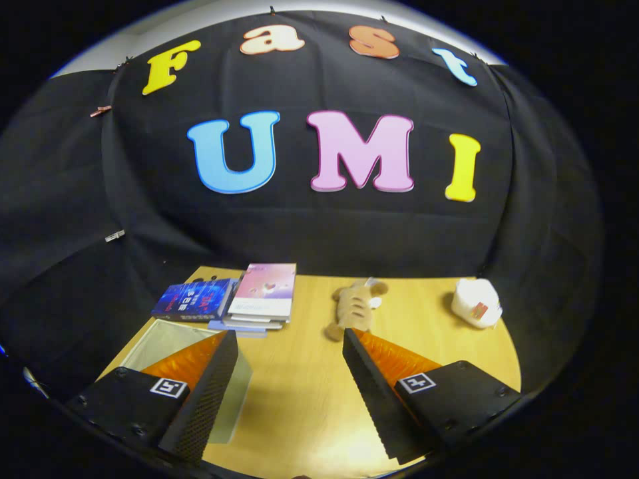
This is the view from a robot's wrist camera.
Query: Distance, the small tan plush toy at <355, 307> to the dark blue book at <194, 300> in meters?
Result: 0.477 metres.
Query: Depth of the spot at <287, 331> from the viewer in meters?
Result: 0.553 metres.
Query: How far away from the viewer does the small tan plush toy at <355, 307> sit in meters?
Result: 0.554 metres.
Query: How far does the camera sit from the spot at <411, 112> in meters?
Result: 0.603 metres.
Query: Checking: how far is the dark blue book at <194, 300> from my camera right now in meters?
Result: 0.563 metres.
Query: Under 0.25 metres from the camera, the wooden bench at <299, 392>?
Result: No.
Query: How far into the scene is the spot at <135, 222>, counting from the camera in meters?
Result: 0.779 metres.
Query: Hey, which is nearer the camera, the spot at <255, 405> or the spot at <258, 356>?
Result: The spot at <255, 405>.
